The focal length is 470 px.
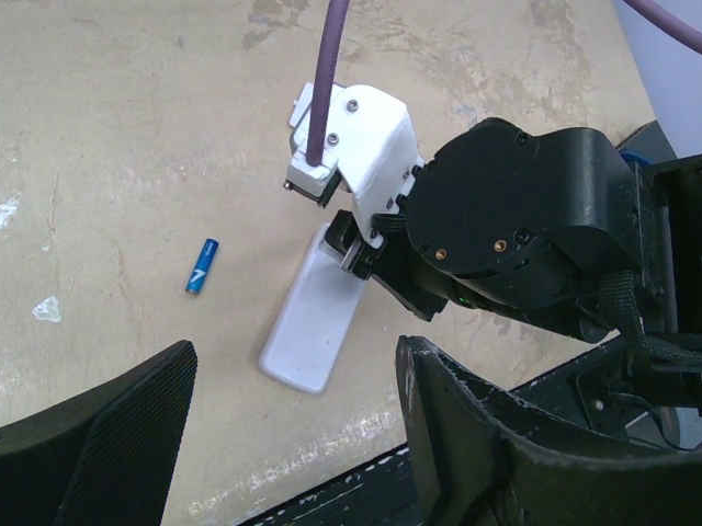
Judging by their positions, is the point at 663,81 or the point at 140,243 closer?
the point at 140,243

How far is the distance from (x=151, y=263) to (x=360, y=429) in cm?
20.7

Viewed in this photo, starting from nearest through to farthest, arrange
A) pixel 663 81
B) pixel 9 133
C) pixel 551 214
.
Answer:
pixel 551 214 < pixel 9 133 < pixel 663 81

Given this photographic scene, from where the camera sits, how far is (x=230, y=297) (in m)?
0.35

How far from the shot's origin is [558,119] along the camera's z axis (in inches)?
22.71

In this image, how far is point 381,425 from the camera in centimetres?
38.9

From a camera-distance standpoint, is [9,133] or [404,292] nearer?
[404,292]

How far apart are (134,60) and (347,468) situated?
35.9 cm

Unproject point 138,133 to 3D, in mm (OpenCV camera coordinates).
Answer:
(-160, -98, 347)

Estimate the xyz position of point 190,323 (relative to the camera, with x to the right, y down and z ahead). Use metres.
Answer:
(-0.117, 0.044, 0.336)

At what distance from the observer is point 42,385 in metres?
0.29

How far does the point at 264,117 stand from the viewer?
0.40 meters

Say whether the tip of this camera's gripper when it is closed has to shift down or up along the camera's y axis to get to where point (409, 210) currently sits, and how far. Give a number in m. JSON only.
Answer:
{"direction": "up", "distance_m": 0.046}

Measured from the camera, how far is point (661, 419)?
52.9 cm

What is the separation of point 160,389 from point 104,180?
267 millimetres

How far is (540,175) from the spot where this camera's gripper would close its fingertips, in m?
0.09

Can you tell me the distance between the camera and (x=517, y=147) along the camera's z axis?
0.16 m

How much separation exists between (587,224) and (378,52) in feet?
1.27

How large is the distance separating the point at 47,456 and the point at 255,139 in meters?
0.35

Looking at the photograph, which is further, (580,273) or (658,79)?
(658,79)

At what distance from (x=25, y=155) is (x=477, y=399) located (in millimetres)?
342

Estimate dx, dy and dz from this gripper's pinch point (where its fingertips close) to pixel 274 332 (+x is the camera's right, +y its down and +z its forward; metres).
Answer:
(-0.042, 0.026, 0.202)

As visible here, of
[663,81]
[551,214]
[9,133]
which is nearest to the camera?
[551,214]

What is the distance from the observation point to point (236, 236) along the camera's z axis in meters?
0.36

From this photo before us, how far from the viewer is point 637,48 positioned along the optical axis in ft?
2.36

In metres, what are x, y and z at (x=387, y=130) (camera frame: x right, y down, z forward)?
(0.017, -0.062, 0.225)

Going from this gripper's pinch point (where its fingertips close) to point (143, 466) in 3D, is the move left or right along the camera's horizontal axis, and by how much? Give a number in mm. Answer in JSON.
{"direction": "left", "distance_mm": 31}
